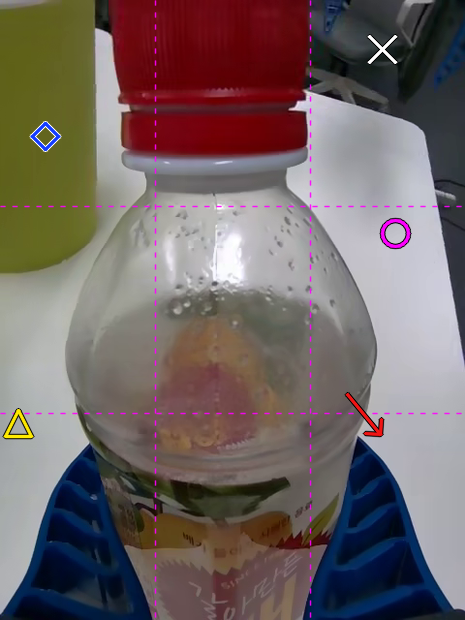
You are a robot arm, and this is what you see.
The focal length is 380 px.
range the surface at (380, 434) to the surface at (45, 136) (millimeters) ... 364
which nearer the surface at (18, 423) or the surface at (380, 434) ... surface at (18, 423)
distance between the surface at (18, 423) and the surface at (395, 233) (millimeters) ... 481
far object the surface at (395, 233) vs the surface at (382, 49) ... surface at (382, 49)
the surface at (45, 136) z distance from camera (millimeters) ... 273
